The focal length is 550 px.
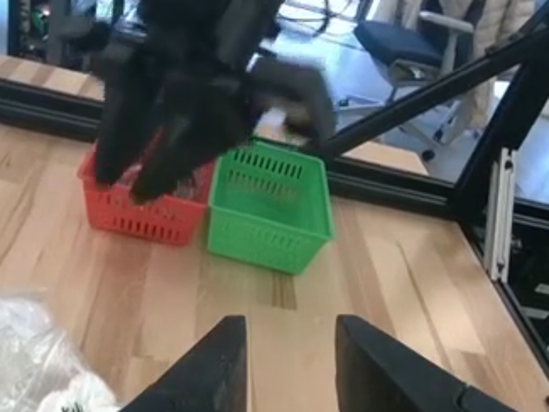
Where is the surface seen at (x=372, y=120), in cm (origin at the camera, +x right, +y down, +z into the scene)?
(10.7, -9.4, 62.2)

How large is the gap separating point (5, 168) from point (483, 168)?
1.722 ft

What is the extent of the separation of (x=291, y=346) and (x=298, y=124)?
20.8 cm

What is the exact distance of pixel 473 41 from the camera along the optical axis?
104.64 inches

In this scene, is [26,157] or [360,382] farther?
[26,157]

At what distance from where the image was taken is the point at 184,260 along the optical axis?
484 mm

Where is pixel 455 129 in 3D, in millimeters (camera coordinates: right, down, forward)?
(983, -415, 3080)

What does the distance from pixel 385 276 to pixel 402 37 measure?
2634 mm

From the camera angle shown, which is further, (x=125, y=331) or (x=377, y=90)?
(x=377, y=90)

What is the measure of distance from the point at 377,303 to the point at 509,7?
2492 mm

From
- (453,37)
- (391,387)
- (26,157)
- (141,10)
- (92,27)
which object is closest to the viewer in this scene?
(391,387)

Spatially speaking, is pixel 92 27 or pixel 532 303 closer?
pixel 92 27

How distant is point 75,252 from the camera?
1.480ft

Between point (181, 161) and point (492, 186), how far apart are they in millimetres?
457

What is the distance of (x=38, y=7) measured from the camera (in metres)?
2.299

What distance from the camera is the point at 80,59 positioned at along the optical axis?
339mm

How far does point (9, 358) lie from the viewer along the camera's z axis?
309 millimetres

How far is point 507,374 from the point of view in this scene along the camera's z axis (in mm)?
479

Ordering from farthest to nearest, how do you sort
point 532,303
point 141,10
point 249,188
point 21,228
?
point 532,303 > point 249,188 > point 21,228 > point 141,10

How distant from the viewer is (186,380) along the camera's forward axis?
0.239ft

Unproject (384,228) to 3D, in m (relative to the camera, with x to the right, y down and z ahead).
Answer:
(0.125, 0.027, 0.635)

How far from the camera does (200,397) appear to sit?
0.221 ft

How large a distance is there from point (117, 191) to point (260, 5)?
0.211 meters
